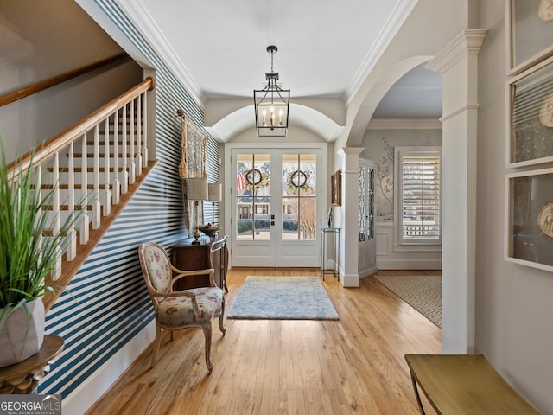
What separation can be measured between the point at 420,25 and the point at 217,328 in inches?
122

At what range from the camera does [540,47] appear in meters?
1.13

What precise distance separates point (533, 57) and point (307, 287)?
3.59 meters

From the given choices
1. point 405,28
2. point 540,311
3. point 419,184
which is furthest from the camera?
point 419,184

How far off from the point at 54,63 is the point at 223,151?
2850mm

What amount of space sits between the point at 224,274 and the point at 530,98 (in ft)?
11.7

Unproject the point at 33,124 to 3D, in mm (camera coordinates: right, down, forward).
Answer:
(-2207, -756, 2594)

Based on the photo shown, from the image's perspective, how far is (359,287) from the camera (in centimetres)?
427

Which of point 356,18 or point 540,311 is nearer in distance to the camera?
point 540,311

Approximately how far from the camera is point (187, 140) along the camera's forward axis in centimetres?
330

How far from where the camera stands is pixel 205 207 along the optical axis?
4.38m

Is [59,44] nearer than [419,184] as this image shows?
Yes

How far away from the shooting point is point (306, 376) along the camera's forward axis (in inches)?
81.1

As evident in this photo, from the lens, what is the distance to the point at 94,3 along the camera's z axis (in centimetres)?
183

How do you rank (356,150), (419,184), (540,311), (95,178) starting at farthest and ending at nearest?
(419,184), (356,150), (95,178), (540,311)

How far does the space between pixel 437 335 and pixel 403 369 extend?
0.79 metres

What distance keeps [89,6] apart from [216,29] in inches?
40.3

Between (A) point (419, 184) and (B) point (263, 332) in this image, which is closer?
(B) point (263, 332)

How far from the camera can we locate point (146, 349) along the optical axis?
2.47 m

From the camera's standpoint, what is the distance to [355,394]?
6.11ft

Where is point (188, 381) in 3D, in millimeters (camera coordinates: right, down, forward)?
(-614, 1219, 2002)

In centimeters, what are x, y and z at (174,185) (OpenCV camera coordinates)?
(-112, -24, 317)

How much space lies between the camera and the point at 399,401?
1.81 m
